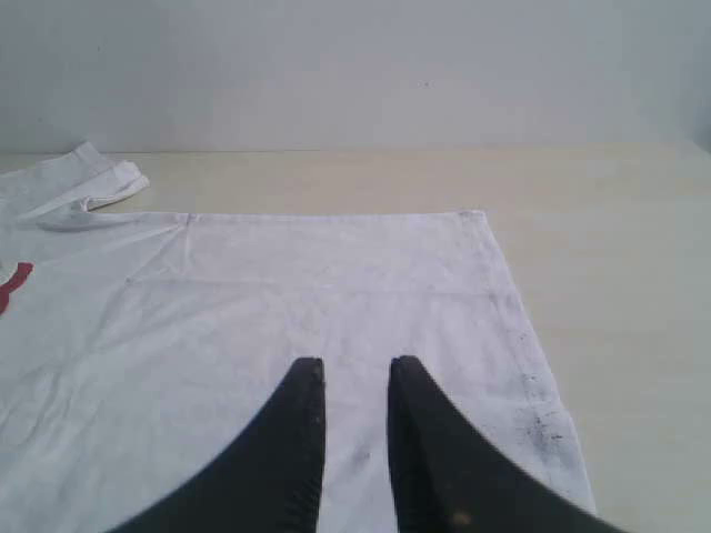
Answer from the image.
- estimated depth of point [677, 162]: 63.5 cm
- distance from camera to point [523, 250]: 48.4 cm
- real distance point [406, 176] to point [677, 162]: 31.4 cm
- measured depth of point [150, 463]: 30.9 cm
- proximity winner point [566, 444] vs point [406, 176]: point [566, 444]
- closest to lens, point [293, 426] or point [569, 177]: point [293, 426]
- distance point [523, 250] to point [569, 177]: 17.0 cm
